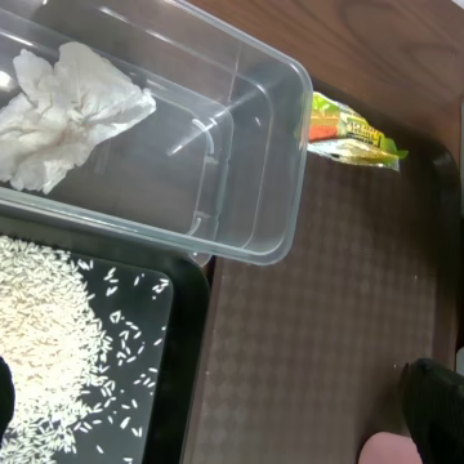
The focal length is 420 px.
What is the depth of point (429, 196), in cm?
47.5
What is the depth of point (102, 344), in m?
0.293
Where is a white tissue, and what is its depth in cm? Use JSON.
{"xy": [81, 102], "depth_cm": 27.1}
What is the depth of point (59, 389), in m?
0.278
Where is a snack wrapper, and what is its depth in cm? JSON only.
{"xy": [346, 139], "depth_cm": 39.7}
